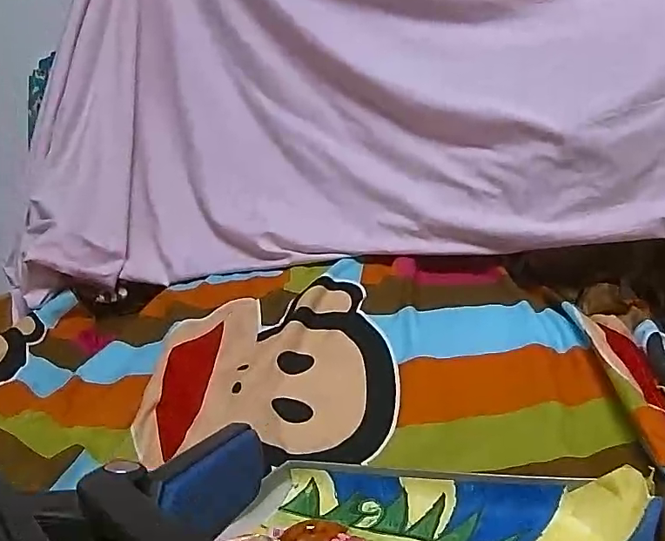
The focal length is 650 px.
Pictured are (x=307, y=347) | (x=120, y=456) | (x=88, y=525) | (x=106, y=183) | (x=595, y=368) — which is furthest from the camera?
(x=106, y=183)

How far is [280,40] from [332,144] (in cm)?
21.6

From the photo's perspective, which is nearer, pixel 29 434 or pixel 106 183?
pixel 29 434

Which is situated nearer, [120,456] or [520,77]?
[120,456]

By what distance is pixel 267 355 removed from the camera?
74.2cm

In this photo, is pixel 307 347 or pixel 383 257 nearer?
pixel 307 347

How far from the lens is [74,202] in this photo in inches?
40.07

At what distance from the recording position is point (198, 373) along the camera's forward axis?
0.735 m

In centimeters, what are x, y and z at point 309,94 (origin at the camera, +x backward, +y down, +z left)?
(-99.8, -27.4, 4.2)

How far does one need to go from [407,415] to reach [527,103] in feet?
1.434

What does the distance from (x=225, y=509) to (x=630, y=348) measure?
663 millimetres

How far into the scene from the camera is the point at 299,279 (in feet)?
2.895

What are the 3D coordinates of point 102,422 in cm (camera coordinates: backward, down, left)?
(-69.1, 16.6, 26.6)

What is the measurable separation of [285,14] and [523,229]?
1.729 ft

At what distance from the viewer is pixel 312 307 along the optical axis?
0.821 metres

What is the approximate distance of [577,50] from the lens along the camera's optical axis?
789 mm

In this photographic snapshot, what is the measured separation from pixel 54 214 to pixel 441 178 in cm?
62.2

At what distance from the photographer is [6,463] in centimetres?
56.4

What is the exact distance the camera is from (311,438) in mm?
674

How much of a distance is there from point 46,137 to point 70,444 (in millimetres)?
634

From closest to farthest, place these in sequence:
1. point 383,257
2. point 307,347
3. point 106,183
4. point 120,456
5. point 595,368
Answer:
point 120,456, point 595,368, point 307,347, point 383,257, point 106,183

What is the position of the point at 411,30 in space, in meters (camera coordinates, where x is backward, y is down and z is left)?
(-0.919, -0.356, -0.107)

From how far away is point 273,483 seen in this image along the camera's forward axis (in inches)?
23.94
